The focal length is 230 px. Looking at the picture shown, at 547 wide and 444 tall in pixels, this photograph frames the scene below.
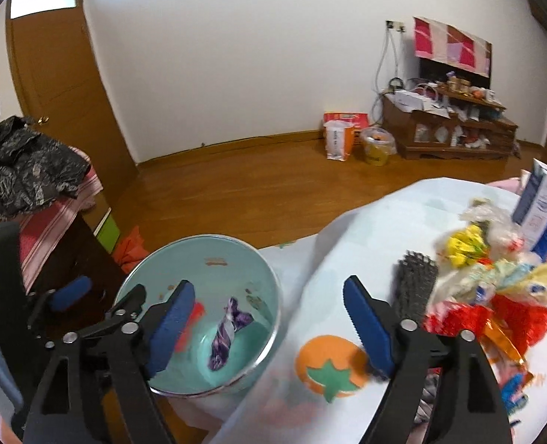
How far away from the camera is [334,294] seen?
209 mm

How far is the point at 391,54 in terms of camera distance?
128.9 cm

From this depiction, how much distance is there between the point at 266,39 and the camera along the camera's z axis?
1.32 meters

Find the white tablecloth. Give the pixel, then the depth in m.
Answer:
(381, 237), 0.252 m

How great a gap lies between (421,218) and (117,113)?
240.0 centimetres

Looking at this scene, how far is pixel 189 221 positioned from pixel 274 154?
34.72 inches

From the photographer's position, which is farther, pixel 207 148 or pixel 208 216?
pixel 207 148

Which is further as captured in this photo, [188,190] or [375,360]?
[188,190]

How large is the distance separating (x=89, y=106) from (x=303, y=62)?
5.829ft

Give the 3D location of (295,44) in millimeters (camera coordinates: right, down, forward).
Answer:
(179, -1334, 1337)

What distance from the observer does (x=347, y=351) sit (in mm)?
165

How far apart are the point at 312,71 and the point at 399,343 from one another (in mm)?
1889

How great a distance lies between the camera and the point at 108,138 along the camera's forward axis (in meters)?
1.54

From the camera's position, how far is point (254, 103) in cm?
169.9

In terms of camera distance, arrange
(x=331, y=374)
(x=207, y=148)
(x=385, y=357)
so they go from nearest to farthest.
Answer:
(x=385, y=357)
(x=331, y=374)
(x=207, y=148)

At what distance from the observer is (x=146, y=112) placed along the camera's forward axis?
1.68 meters

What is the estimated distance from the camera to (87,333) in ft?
0.32

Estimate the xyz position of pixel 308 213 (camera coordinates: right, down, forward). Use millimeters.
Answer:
(193, -45, 1249)
